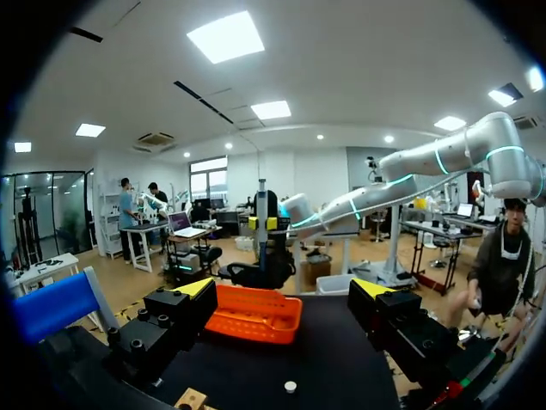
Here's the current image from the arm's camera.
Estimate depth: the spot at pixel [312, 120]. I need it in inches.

The camera is 134.4 in from the spot at pixel [312, 120].

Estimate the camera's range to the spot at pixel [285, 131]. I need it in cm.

I'd estimate 383.9 cm.

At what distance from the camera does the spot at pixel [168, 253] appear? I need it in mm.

About 1917 mm from the camera.

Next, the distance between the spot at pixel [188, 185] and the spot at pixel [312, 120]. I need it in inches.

Roughly 181.5 in in a straight line.

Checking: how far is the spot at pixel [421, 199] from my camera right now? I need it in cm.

334.8 cm or so.

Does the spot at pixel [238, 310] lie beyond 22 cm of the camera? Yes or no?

yes

